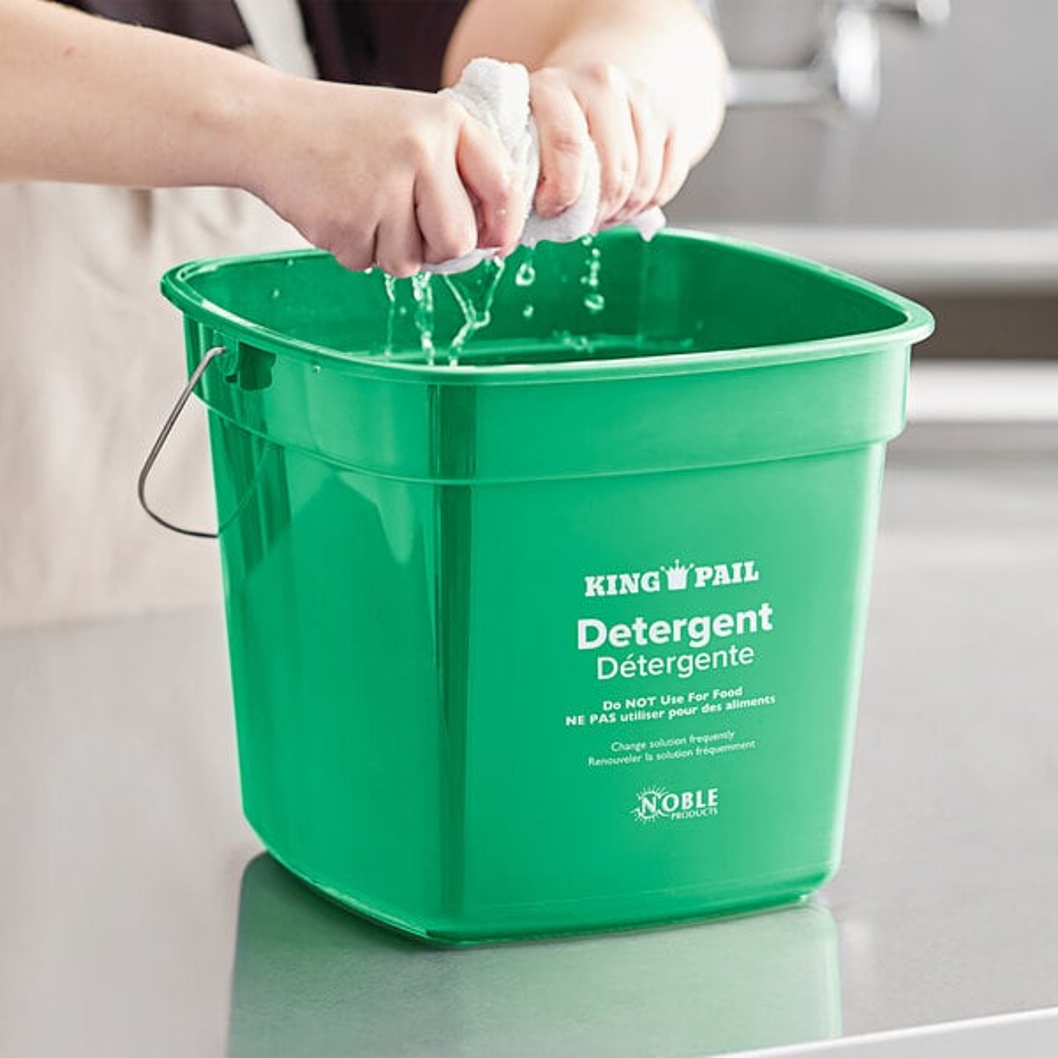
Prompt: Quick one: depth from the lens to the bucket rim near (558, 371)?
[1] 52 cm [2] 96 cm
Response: [2] 96 cm

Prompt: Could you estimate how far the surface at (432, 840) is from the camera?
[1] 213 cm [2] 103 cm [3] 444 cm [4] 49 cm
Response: [2] 103 cm

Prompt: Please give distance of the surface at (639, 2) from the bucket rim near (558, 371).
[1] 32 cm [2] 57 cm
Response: [1] 32 cm

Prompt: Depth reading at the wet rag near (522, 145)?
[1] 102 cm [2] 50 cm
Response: [1] 102 cm

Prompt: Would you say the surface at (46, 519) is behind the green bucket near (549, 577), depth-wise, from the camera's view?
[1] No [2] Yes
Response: [2] Yes

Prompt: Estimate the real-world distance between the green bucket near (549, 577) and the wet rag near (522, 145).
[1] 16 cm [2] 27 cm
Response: [1] 16 cm

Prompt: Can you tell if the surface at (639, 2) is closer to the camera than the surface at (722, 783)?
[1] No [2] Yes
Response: [1] No

